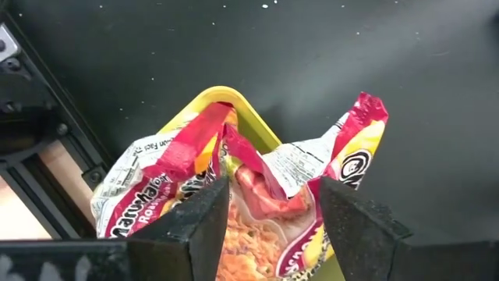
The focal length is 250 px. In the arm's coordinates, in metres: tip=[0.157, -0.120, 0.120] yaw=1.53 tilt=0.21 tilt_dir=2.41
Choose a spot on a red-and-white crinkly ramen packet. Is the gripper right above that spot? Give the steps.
Red-and-white crinkly ramen packet: pixel (313, 168)
Going straight down, the gripper lands at: (271, 181)
Offset right in the image ≈ 0.020 m
Offset up in the image ≈ 0.005 m
Image right, in the arm's axes = (cos(yaw), sin(yaw)) = (cos(1.53), sin(1.53)) = (0.041, 0.999)
Image up, in the arm's axes = (-sin(yaw), cos(yaw)) = (-0.999, 0.041)
Move = offset right · image right + offset up · image up = 0.020 · (0.041, 0.999) + 0.005 · (-0.999, 0.041) = (-0.004, 0.020) m
Target = tip + move = (0.157, -0.120) + (-0.004, 0.020) = (0.153, -0.100) m
Length of the move = √((-0.004)² + 0.020²) = 0.02040 m
Lined up (within 0.02 m)? 0.02040 ≥ 0.02, so no
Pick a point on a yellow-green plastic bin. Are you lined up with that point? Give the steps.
Yellow-green plastic bin: pixel (249, 118)
Going straight down, the gripper lands at: (271, 181)
Offset right in the image ≈ -0.004 m
Offset up in the image ≈ 0.025 m
Image right, in the arm's axes = (cos(yaw), sin(yaw)) = (cos(1.53), sin(1.53)) = (0.041, 0.999)
Image up, in the arm's axes = (-sin(yaw), cos(yaw)) = (-0.999, 0.041)
Move = offset right · image right + offset up · image up = -0.004 · (0.041, 0.999) + 0.025 · (-0.999, 0.041) = (-0.025, -0.003) m
Target = tip + move = (0.157, -0.120) + (-0.025, -0.003) = (0.132, -0.123) m
Length of the move = √((-0.025)² + (-0.003)²) = 0.025 m
Lined up (within 0.02 m)? 0.025 ≥ 0.02, so no
